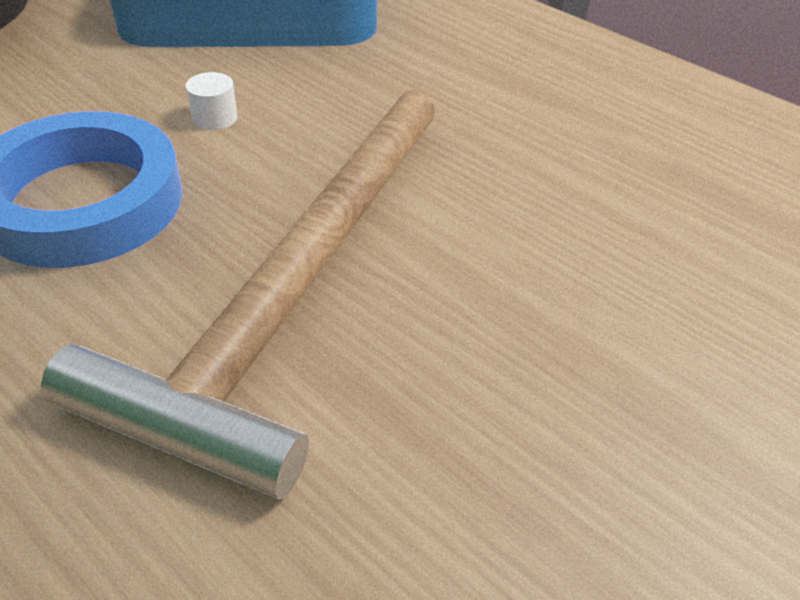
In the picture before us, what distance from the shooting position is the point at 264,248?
1.322 ft

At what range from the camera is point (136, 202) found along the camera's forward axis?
388 millimetres

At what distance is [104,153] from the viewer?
447 millimetres

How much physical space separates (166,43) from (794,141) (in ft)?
1.44

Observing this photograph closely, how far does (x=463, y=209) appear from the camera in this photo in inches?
17.02

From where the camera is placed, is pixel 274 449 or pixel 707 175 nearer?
pixel 274 449

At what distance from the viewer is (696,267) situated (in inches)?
15.94

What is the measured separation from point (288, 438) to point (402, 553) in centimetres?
6.1

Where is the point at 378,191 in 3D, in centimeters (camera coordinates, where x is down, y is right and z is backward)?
(-6.1, -1.2, -42.5)

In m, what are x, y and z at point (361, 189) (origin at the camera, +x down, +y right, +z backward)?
(-0.059, -0.021, -0.407)

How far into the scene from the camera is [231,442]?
28.9 cm

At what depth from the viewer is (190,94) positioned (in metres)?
0.47

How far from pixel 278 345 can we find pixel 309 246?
2.01 inches

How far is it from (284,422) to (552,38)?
0.40 meters

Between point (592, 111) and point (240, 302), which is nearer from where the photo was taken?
point (240, 302)

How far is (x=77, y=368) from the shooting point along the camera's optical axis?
30.9 centimetres

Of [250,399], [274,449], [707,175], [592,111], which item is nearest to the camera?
[274,449]

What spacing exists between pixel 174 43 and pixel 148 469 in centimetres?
35.7

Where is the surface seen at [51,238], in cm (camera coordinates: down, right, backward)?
(-3.0, -17.1, -37.3)

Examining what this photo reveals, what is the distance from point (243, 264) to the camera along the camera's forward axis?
1.292ft

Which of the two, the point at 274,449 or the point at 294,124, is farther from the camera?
the point at 294,124

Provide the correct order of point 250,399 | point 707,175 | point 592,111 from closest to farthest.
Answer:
point 250,399
point 707,175
point 592,111

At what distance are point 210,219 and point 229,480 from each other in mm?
167
